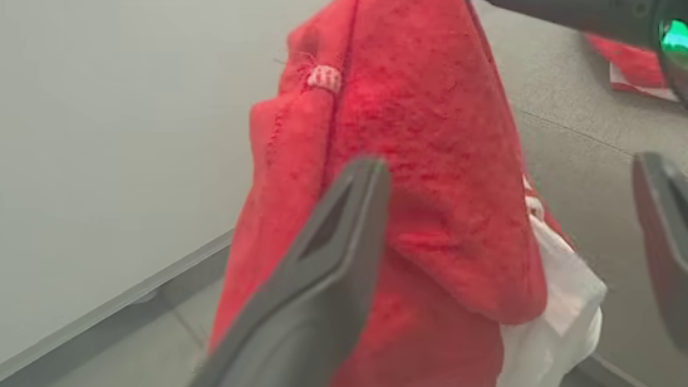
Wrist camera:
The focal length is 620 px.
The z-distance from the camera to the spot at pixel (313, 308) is 87 mm.
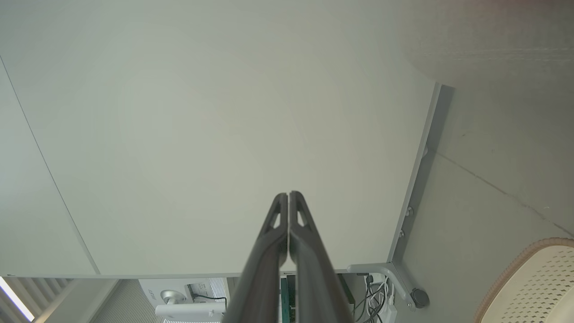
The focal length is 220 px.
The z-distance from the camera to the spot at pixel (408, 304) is 768 mm.
